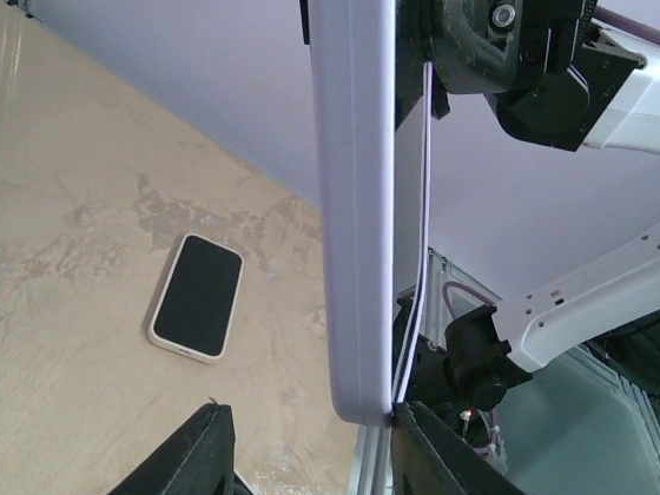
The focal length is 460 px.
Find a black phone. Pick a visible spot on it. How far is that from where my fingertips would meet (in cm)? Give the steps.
Where the fingertips would meet: pixel (312, 428), depth ≈ 9.5 cm
Black phone: pixel (190, 323), depth ≈ 45.0 cm
Ahead = object depth - fingertip depth = 45.0 - 9.5 = 35.5 cm
Right of the fingertips ≈ -11.4 cm
Down from the fingertips ≈ 2.3 cm
Total distance = √(ahead² + right² + down²) = √(35.5² + (-11.4)² + 2.3²) = 37.4 cm
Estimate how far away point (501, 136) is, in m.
0.667
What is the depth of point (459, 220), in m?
0.772
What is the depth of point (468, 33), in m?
0.126
